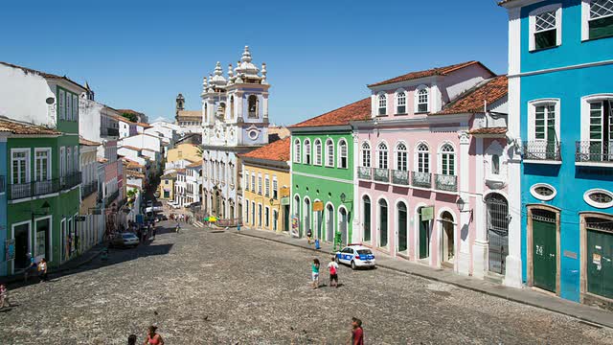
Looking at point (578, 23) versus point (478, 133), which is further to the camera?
point (478, 133)

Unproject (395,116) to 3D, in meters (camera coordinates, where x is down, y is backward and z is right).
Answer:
(-2.71, -26.12, 4.29)

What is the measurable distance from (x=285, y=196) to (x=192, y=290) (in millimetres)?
19127

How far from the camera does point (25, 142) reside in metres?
22.5

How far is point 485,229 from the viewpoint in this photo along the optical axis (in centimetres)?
2130

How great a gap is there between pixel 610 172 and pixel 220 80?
51179 mm

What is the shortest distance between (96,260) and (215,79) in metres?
38.3

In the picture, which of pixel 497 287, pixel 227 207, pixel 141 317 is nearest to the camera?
pixel 141 317

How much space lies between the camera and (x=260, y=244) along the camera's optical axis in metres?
33.1

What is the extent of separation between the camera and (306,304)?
17.9 m

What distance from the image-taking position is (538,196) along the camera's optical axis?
61.5 ft

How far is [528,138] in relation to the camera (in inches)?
751

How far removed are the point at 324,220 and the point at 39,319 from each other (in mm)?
19410

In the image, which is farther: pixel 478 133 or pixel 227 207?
pixel 227 207

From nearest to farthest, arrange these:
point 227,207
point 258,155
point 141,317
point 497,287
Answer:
1. point 141,317
2. point 497,287
3. point 258,155
4. point 227,207

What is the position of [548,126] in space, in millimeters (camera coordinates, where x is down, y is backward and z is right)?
(-1555, -18453, 8265)

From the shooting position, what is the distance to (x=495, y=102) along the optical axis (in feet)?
70.9

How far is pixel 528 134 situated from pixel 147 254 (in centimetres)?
1996

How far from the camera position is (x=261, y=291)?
64.1ft

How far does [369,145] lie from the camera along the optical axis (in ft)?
92.9

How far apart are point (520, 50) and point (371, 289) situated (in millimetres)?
10179

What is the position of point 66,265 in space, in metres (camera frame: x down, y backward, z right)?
(4.38, -25.33, -11.25)
